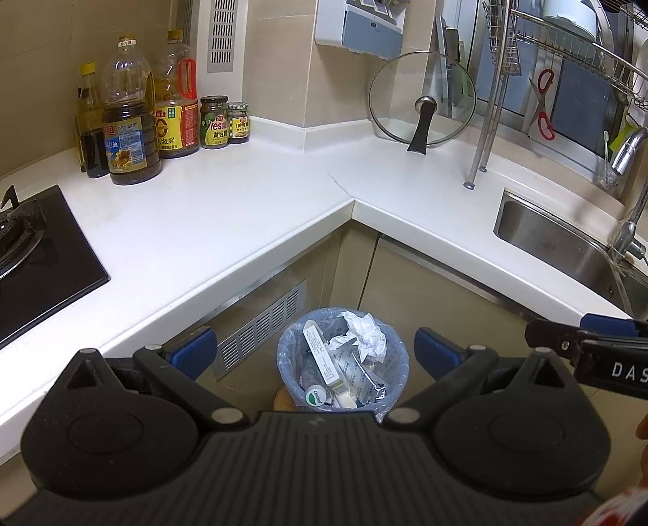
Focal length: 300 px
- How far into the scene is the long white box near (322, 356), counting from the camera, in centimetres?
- It's 49.0cm away.
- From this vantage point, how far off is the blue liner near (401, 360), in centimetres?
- Looks like 53.1cm.
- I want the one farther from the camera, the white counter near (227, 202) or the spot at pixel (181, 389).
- The more distant is the white counter near (227, 202).
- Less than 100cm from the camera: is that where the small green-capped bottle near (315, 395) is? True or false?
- True.
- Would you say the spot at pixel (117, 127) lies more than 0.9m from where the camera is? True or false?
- False.
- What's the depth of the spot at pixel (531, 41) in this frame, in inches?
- It's roughly 21.5in from the lens.
